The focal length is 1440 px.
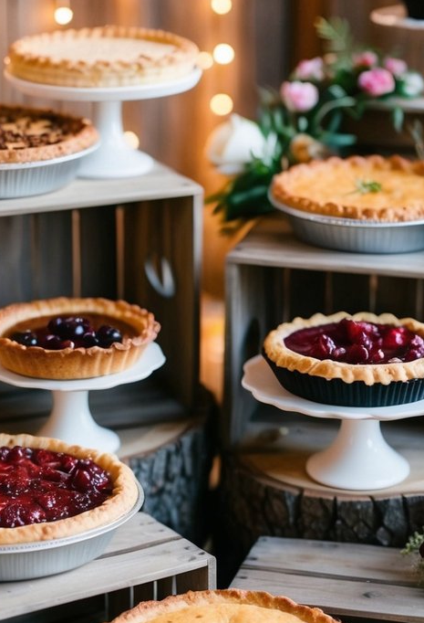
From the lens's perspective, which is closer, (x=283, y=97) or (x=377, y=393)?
(x=377, y=393)

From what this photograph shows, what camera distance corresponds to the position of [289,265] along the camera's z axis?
2.60 meters

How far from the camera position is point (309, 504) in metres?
2.53

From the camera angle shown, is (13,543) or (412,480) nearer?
(13,543)

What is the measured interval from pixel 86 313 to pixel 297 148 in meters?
0.57

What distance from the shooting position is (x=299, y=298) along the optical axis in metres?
3.00

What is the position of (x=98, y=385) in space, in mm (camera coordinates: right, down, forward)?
(-192, 125, 2427)

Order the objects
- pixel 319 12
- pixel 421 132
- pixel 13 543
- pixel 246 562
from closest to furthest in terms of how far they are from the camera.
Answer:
pixel 13 543
pixel 246 562
pixel 421 132
pixel 319 12

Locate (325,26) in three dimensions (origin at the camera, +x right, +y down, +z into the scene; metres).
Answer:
(0.23, -0.58, 2.94)

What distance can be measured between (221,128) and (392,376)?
80 cm

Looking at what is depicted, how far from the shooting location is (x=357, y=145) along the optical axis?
9.81ft

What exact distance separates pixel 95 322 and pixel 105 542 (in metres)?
0.59

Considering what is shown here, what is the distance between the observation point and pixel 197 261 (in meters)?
2.75

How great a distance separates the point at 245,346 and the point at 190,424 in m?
0.19

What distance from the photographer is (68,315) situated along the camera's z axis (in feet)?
8.67

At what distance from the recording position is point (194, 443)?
274 centimetres

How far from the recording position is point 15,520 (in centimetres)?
206

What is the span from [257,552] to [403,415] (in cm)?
34

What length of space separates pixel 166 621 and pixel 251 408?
2.83 feet

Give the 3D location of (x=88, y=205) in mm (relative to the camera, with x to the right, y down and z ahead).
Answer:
(-221, -189, 2593)

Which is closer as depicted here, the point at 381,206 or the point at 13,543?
the point at 13,543

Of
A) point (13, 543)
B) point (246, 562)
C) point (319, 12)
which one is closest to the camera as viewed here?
point (13, 543)

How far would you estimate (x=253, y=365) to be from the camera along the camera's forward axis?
261 centimetres
